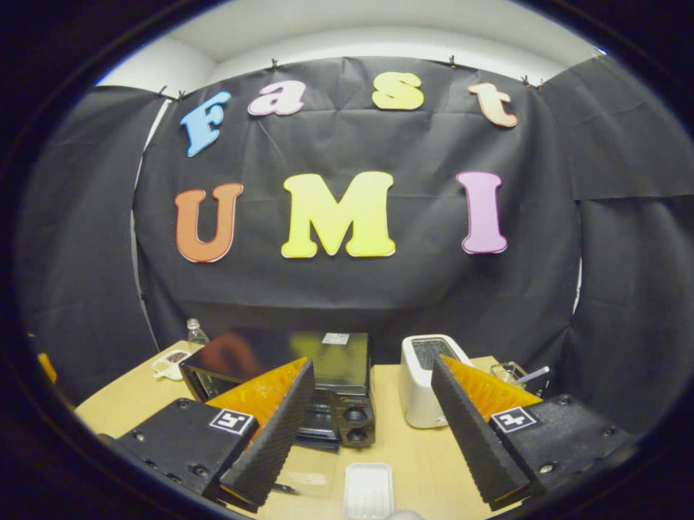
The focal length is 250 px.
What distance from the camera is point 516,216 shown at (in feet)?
2.13

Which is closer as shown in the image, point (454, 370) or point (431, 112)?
point (454, 370)

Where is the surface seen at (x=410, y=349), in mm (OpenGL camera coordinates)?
(129, -211, -453)

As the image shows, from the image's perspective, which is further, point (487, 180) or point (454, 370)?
point (487, 180)

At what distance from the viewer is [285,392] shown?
10.1 centimetres

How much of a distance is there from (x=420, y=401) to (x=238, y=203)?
0.82m

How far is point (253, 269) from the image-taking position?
2.476ft

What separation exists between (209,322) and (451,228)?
934 millimetres

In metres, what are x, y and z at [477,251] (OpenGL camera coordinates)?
(0.405, 0.033, -0.671)

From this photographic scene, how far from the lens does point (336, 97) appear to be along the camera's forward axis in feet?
2.30

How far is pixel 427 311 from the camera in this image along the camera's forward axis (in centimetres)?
70.4

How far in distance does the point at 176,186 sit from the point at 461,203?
1.08 m

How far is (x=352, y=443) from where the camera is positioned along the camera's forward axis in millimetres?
289

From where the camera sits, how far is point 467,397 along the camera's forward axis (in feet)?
0.27

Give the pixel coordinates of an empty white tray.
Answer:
[368,490]

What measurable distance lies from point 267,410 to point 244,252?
2.449ft

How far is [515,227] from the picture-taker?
2.136ft
